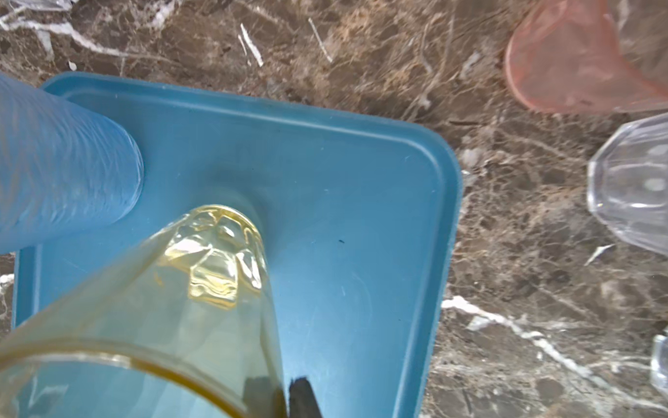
The z-distance from the camera to pixel column 480, row 364 is 223 mm.
Of pixel column 615, row 83 and pixel column 295, row 266, nearest the camera position is pixel column 615, row 83.
From the viewpoint of this photo, pixel column 161, row 170 is 195 mm away.
The depth of pixel column 42, row 134 is 116 mm.
